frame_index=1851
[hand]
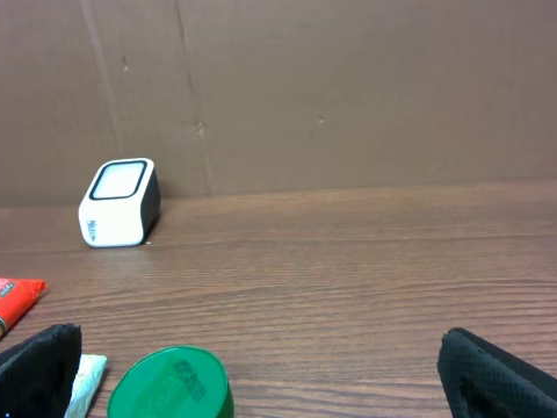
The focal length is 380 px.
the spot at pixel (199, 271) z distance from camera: 0.445 m
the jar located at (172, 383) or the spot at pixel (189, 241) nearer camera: the jar located at (172, 383)
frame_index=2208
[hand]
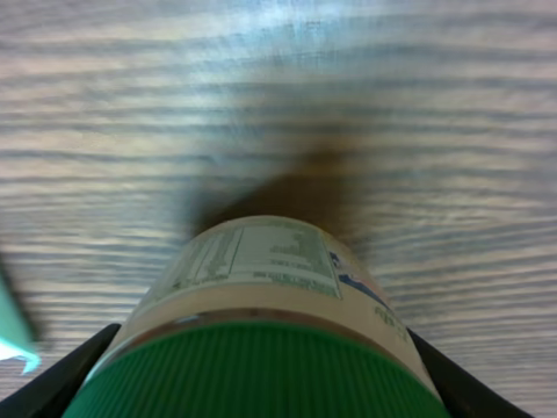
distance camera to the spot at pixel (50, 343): 0.146 m
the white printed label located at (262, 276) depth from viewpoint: 0.073 m
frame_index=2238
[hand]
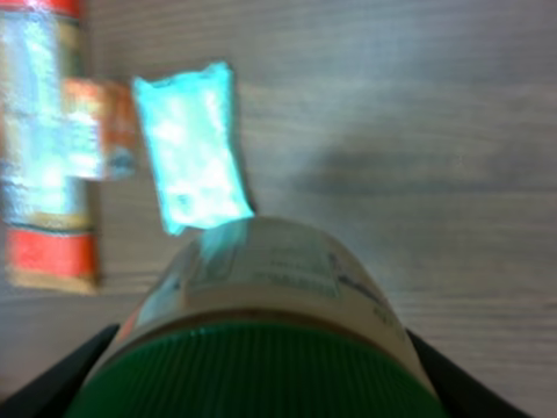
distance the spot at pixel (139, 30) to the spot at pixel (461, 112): 0.257 m
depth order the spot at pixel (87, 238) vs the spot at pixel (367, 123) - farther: the spot at pixel (87, 238)
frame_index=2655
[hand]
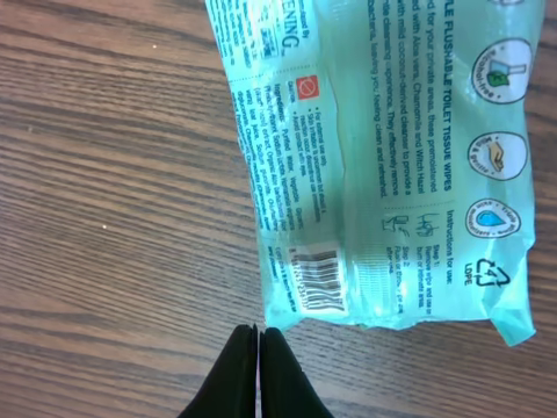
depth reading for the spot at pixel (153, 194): 0.137 m
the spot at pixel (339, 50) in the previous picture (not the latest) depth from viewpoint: 0.279 m
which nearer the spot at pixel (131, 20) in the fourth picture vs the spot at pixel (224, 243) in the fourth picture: the spot at pixel (131, 20) in the fourth picture
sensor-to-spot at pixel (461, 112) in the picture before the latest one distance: 0.276 m
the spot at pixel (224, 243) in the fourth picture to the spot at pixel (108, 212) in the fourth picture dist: 0.048 m
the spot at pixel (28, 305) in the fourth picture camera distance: 0.171 m
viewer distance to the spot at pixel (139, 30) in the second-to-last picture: 0.299 m
